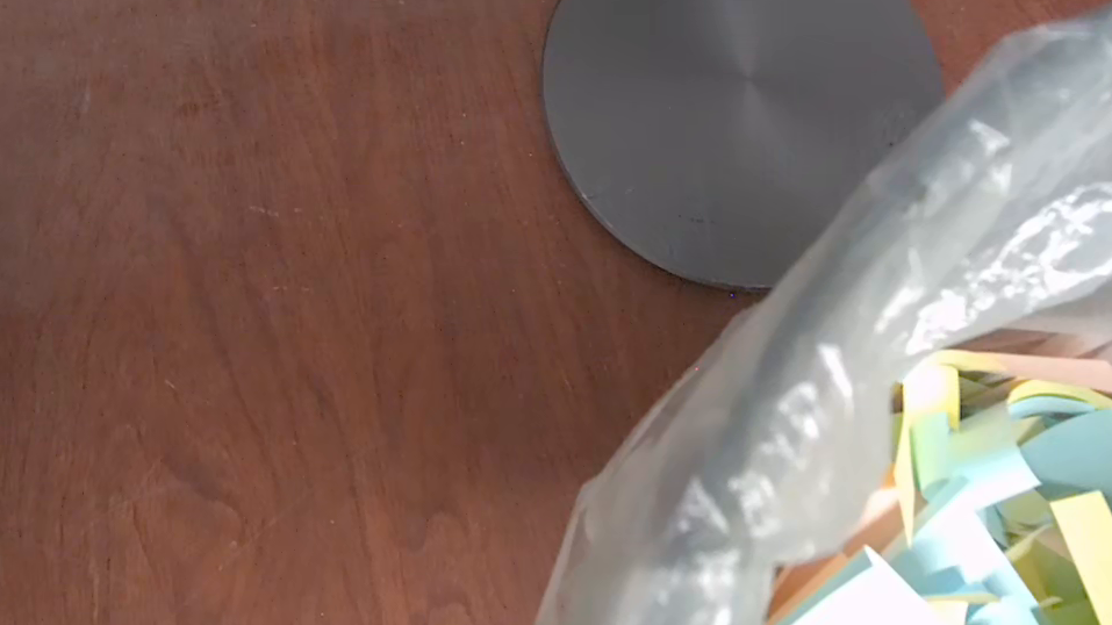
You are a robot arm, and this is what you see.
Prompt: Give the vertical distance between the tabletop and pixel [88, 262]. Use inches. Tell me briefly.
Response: Pixel [88, 262] is 0.0 inches above the tabletop.

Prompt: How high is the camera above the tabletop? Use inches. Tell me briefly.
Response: The camera is 13.1 inches above the tabletop.

